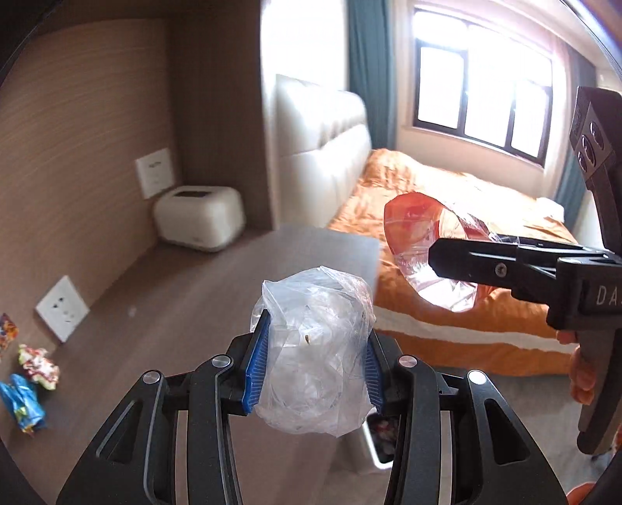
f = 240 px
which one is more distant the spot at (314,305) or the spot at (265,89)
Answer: the spot at (265,89)
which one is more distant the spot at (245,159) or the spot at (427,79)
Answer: the spot at (427,79)
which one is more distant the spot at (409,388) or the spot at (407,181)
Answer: the spot at (407,181)
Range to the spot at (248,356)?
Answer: 3.2 in
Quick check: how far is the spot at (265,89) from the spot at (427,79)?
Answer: 90.6 in
